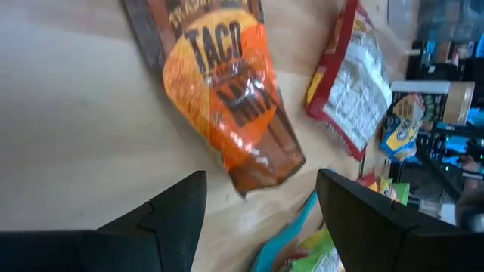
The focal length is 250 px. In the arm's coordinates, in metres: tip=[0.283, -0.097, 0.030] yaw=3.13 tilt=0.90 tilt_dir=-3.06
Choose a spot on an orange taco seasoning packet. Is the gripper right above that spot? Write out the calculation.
Orange taco seasoning packet: at (200, 36)
Spot straight below the gripper: (239, 172)
Error right in the picture ~ -0.002 m
Error up in the picture ~ 0.063 m
Picture right, in the arm's axes = (cos(yaw), sin(yaw)) = (cos(3.13), sin(3.13)) = (-1.000, 0.012)
Picture up, in the arm's axes = (-sin(yaw), cos(yaw)) = (-0.012, -1.000)
Move = error right * picture right + error up * picture up = -0.002 * (-1.000, 0.012) + 0.063 * (-0.012, -1.000) = (0.001, -0.063) m
Goal = tip + move = (0.283, -0.097) + (0.001, -0.063) = (0.284, -0.160) m
Distance to move = sqrt(0.001**2 + (-0.063)**2) = 0.063 m
Lined up (within 0.02 m)? 0.063 >= 0.02, so no
